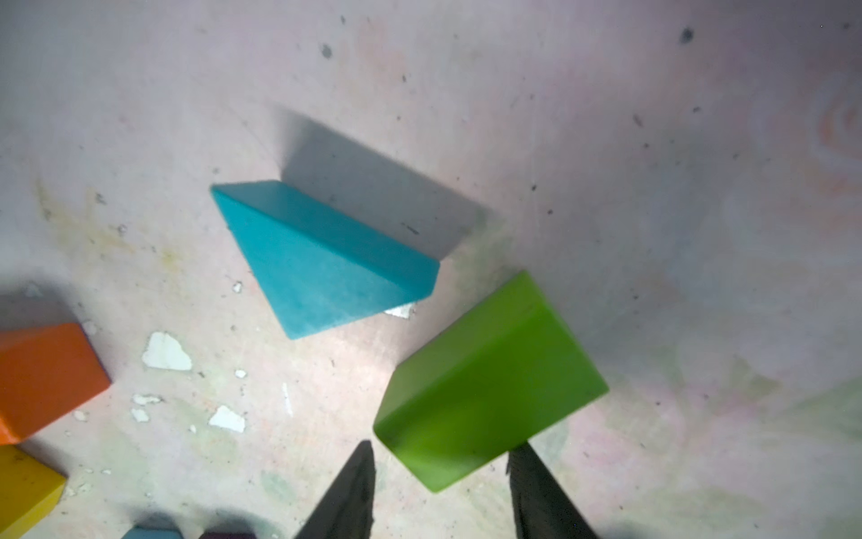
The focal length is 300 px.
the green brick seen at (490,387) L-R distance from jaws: right by 0.015 m
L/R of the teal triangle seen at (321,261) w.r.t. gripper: left
